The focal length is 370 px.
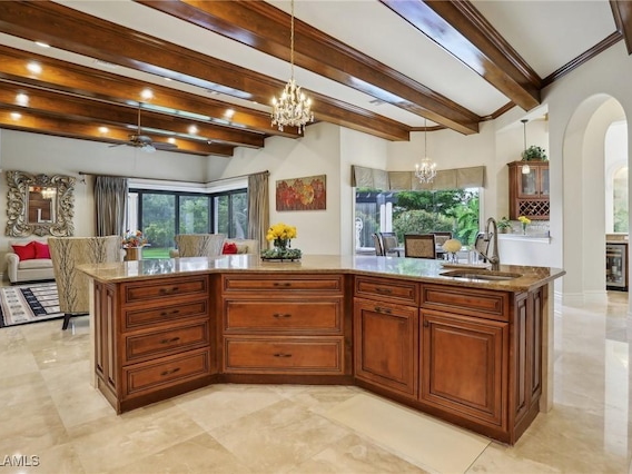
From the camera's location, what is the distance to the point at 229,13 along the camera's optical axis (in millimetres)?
3294

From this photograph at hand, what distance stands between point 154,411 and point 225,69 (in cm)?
409

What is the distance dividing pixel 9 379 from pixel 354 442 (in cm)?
278

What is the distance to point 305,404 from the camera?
251cm

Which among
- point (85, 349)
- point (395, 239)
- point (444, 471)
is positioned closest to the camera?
point (444, 471)

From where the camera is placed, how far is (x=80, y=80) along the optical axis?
194 inches

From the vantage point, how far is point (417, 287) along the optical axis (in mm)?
2324

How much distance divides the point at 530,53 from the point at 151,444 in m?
5.66

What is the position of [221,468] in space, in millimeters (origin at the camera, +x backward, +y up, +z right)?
(-1848, -1158, -469)

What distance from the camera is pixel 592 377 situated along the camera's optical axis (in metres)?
2.90

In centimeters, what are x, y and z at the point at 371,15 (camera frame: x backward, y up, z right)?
(-362, 217, 54)

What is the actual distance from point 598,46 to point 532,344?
4.25m

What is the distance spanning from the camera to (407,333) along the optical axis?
2369mm

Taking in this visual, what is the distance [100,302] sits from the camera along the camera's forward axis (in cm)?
268

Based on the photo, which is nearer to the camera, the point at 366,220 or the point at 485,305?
the point at 485,305

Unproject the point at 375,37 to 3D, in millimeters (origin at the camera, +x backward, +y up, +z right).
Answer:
(-4098, 2215, 662)

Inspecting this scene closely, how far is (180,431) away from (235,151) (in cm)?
828

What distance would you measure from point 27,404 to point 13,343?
5.67ft

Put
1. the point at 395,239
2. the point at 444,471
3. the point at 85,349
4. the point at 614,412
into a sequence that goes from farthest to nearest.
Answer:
the point at 395,239
the point at 85,349
the point at 614,412
the point at 444,471

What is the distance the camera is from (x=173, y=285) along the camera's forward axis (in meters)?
2.63

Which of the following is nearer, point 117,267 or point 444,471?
point 444,471

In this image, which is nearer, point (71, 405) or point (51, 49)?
point (71, 405)

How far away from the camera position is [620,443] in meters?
2.02
